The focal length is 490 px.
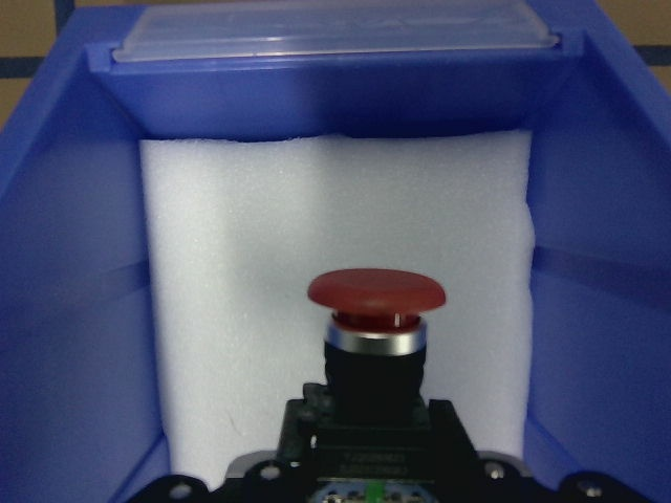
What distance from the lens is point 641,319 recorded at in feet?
0.50

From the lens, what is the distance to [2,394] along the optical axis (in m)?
0.13

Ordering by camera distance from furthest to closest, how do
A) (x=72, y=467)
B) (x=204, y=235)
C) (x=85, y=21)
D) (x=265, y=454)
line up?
(x=204, y=235) → (x=85, y=21) → (x=72, y=467) → (x=265, y=454)

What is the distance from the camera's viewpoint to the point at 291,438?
0.13 m

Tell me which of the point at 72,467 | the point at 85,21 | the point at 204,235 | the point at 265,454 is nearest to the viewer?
the point at 265,454

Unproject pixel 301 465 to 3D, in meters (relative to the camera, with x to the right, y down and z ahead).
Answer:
(-0.009, 0.053, 0.121)

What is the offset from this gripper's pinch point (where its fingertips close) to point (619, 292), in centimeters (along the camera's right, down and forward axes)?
(8.2, -4.4, 0.3)

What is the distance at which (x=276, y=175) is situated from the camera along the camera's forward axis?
21.6 centimetres

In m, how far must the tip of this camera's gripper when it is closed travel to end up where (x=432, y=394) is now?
0.08

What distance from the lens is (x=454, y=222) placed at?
221 millimetres

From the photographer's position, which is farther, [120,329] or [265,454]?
[120,329]

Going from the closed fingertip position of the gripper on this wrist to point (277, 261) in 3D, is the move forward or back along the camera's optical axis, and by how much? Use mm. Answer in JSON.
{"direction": "forward", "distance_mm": 61}

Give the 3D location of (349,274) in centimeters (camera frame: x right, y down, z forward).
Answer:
(0.4, 0.6, 15.3)

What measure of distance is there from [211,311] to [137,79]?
0.10 meters

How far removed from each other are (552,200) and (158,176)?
0.17 meters

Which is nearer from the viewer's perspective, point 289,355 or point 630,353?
point 630,353

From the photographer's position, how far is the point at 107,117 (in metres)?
0.19

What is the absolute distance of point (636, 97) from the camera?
0.15 m

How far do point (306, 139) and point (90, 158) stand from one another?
0.283 ft

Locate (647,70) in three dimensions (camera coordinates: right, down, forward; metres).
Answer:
(0.100, -0.059, 0.156)

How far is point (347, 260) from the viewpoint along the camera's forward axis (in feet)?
0.73

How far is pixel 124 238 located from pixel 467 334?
157mm

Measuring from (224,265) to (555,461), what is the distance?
16.6 cm

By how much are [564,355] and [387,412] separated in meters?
0.10

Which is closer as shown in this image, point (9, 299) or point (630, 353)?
point (9, 299)

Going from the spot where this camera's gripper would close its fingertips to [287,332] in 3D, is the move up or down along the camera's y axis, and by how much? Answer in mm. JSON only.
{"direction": "up", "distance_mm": 21}

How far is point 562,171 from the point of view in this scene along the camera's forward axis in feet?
0.63
